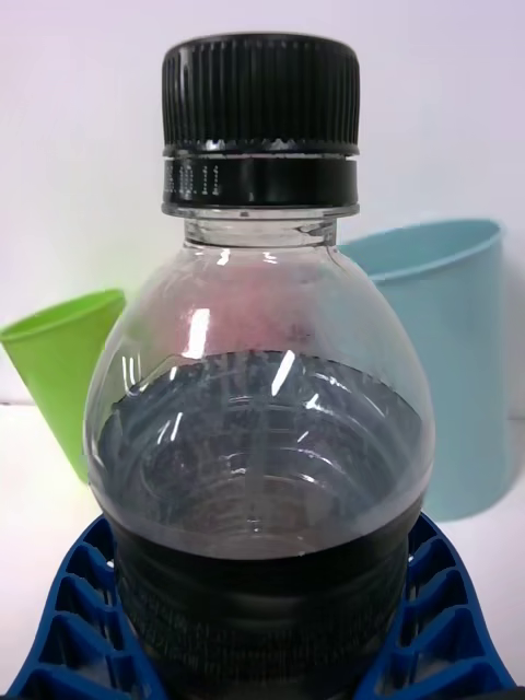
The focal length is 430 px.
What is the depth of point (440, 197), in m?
0.386
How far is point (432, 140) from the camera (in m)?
0.371
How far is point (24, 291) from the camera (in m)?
0.743
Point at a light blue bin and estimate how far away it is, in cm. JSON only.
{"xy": [448, 290], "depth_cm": 27.7}
